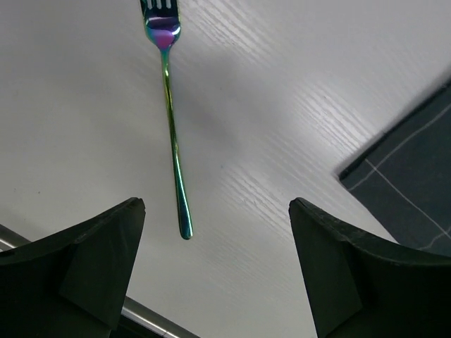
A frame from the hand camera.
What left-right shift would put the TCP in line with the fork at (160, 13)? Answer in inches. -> It comes to 1.4 inches to the left.
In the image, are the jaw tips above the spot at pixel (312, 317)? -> Yes.
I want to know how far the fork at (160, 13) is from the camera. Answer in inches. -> Estimated at 6.8 inches.
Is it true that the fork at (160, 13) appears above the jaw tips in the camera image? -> Yes.
